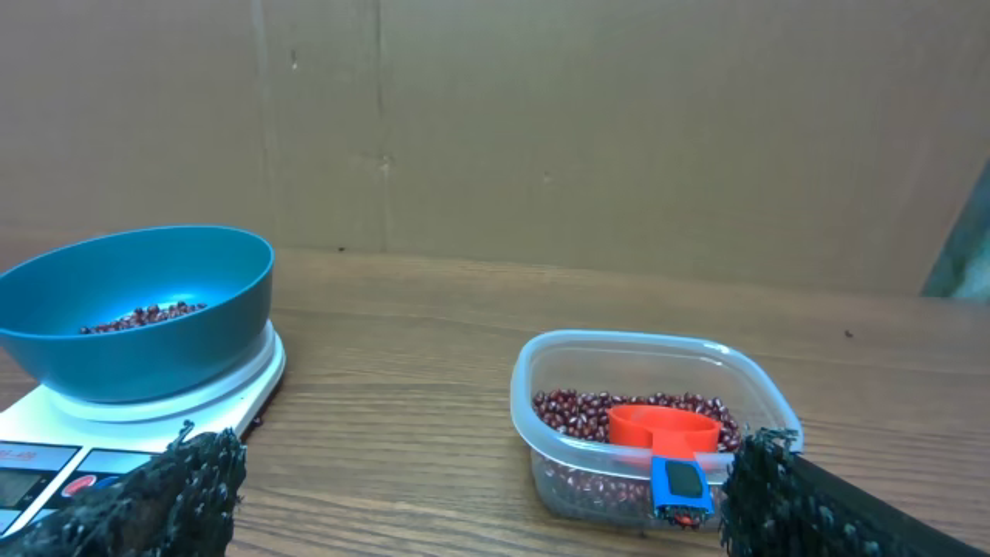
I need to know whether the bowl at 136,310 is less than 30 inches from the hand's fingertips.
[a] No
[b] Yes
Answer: [b]
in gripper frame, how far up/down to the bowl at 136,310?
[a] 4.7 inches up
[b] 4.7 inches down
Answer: [b]
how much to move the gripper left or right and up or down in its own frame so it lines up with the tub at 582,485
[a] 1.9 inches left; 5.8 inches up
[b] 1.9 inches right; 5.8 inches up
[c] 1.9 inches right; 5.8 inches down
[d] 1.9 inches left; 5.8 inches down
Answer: [c]
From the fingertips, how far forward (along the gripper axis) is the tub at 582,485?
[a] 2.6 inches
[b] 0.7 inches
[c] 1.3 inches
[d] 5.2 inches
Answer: [d]
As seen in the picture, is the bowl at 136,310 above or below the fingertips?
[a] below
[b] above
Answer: [b]
